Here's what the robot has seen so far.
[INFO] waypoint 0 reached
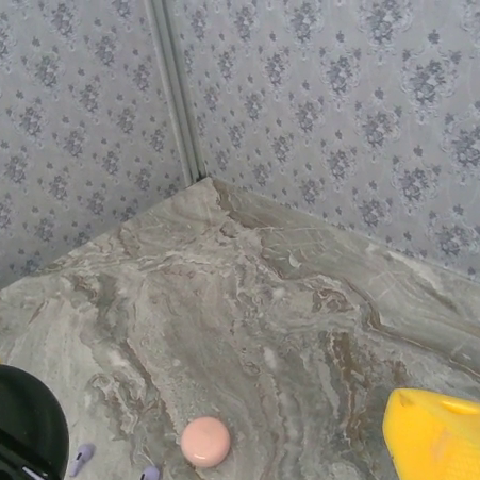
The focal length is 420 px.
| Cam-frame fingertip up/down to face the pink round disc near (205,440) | down |
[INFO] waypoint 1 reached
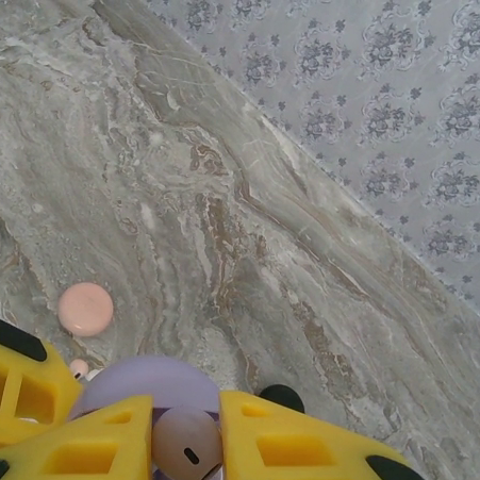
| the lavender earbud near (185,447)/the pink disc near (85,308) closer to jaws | the lavender earbud |
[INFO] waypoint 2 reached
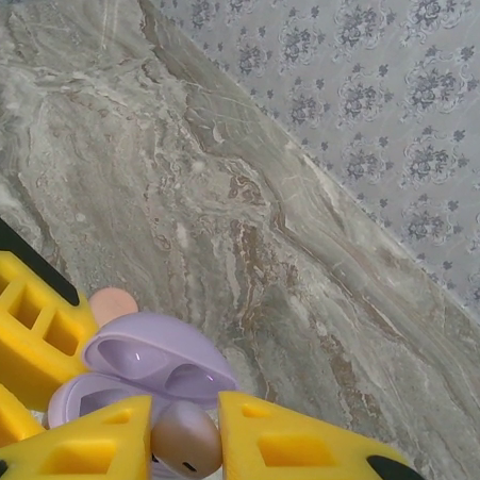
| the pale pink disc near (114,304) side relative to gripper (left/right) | left |
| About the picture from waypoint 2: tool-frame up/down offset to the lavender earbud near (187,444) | 1 millimetre down |
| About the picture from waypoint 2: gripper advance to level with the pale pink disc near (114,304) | 266 millimetres |
